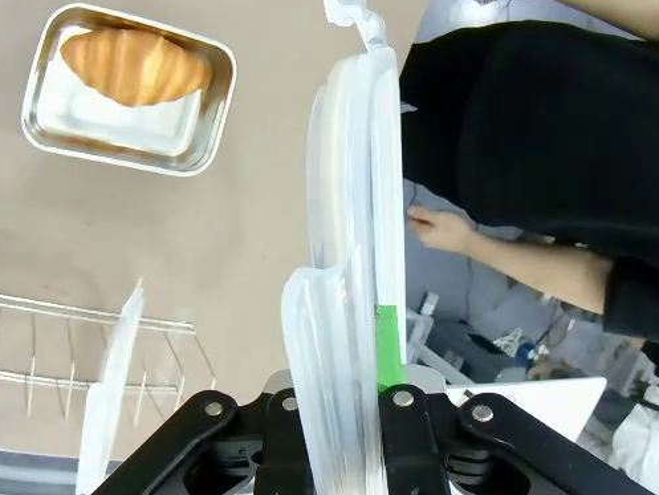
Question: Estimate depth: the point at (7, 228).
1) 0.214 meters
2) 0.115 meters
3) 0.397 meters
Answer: 3) 0.397 meters

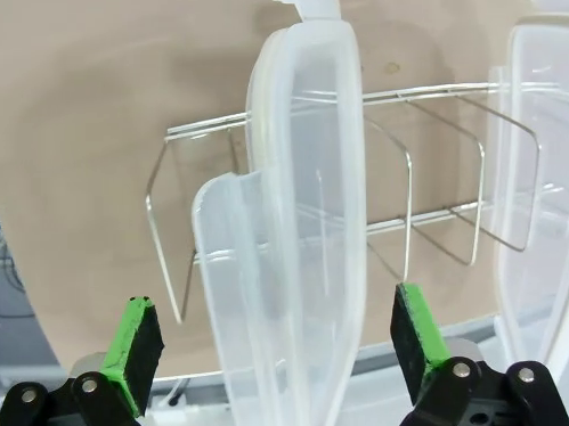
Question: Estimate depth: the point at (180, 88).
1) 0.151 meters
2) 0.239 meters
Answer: 2) 0.239 meters

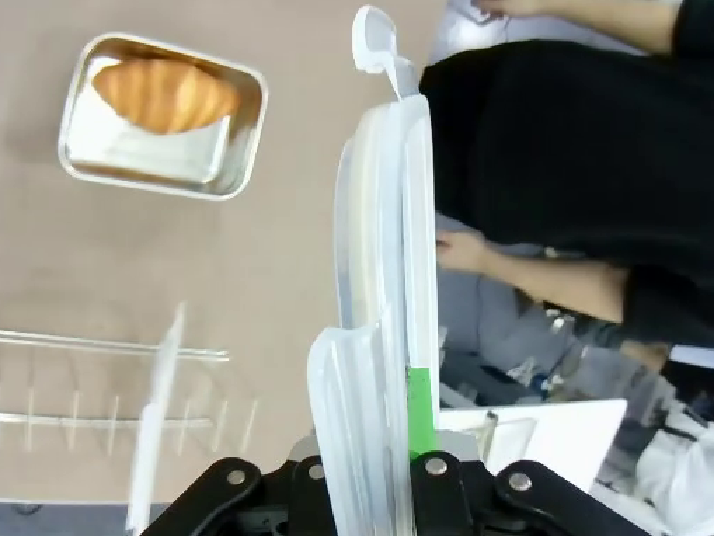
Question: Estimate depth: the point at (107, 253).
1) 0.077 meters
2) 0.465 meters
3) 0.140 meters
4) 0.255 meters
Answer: 2) 0.465 meters

